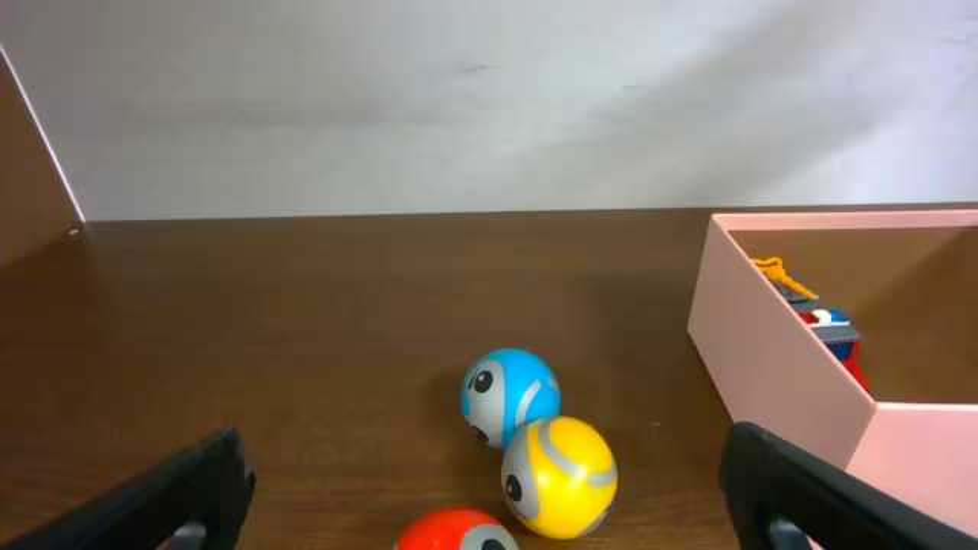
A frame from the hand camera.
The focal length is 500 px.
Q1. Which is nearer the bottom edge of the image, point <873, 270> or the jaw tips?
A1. The jaw tips.

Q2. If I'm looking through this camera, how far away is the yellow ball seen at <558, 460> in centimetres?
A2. 23.3 cm.

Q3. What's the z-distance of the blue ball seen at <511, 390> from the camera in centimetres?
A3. 27.7 cm.

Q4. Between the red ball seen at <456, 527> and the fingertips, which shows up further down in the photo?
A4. The red ball seen at <456, 527>.

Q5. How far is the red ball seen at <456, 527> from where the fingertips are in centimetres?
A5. 13.0 cm.

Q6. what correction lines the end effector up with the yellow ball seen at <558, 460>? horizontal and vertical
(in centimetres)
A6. Right: 3.2 cm / down: 10.8 cm.

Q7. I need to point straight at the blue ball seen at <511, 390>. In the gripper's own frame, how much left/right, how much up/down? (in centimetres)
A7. Right: 1.2 cm / down: 10.7 cm.

